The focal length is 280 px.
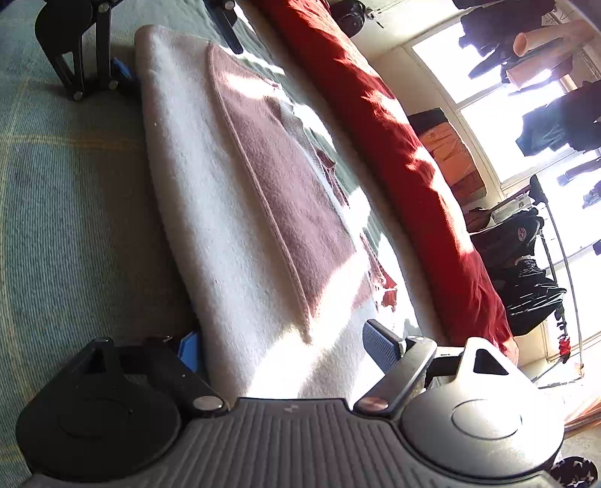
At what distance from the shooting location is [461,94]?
1.744 m

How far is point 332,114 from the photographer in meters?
0.590

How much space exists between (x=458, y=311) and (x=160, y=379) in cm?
63.6

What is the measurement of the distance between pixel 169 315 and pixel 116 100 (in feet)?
0.508

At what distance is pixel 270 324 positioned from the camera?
0.153 m

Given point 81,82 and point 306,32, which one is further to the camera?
point 306,32

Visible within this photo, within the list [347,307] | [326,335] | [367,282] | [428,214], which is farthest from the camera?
[428,214]

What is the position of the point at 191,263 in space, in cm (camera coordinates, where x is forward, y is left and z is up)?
(13.6, 5.1, -0.3)

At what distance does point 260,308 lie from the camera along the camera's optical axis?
14.8 cm

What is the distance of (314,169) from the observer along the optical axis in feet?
0.978

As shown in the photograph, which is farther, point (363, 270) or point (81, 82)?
point (363, 270)

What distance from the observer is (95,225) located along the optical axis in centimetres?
11.2

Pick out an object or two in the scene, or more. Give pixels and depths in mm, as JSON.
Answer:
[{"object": "green blanket", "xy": [68, 195], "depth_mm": 104}]

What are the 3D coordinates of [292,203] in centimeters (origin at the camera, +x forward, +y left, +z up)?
(22.5, -0.1, 4.4)

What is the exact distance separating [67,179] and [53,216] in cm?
2.4

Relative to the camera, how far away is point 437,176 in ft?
2.036

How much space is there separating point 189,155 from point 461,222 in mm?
687

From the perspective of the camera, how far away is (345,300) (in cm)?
22.4
